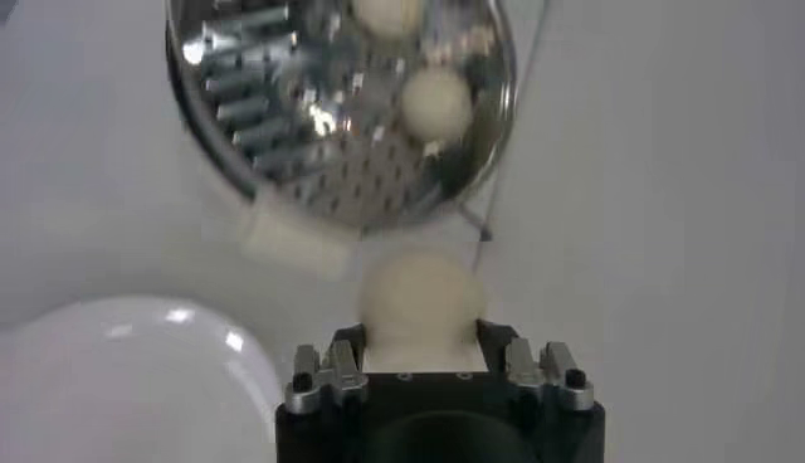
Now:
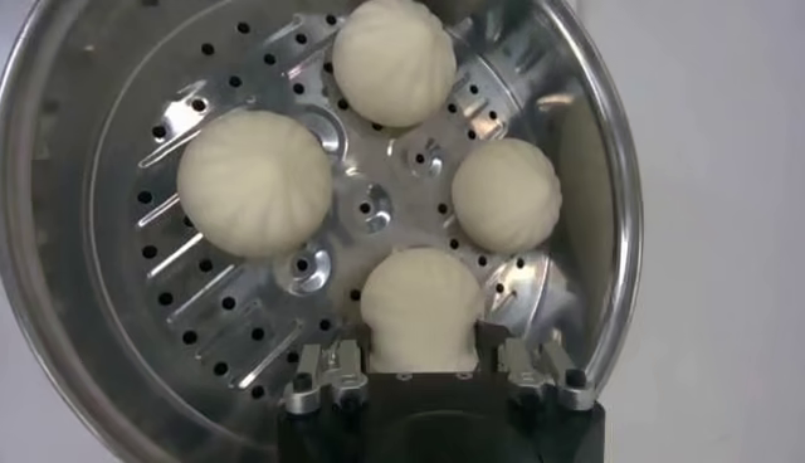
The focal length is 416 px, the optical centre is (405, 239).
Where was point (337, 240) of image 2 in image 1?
[322, 88]
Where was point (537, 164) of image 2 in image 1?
[459, 84]
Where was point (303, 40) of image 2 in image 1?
out of view
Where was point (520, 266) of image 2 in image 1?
[434, 155]
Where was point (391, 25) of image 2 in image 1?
out of view
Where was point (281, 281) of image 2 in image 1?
[280, 95]
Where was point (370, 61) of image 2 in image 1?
out of view
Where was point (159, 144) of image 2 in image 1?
out of view
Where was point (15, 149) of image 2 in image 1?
out of view
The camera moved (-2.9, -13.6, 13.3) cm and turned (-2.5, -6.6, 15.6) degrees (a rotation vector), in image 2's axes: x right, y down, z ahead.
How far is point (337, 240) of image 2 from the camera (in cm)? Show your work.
Same point in image 1: (322, 88)
Lens distortion: small
Corrected for the turn = (322, 88) rotated by (2.5, 6.6, -15.6) degrees = (330, 92)
Parallax in y = 92 − 240 = -148 px
Pixels from centre = 92 − 239 = -147 px
Depth = (focal length × move down − pixels from centre × move ahead) / parallax = (416 × (-13.6) − (-147) × 13.3) / (-148) = (-5657.6 − (-1955.1)) / (-148) = -3702.5 / (-148) = 25.0 cm
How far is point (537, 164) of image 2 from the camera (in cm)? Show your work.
Same point in image 1: (459, 84)
Lens distortion: small
Corrected for the turn = (459, 84) rotated by (2.5, 6.6, -15.6) degrees = (461, 45)
Parallax in y = 45 − 164 = -119 px
Pixels from centre = 45 − 239 = -194 px
Depth = (focal length × move down − pixels from centre × move ahead) / parallax = (416 × (-13.6) − (-194) × 13.3) / (-119) = (-5657.6 − (-2580.2)) / (-119) = -3077.4 / (-119) = 25.9 cm
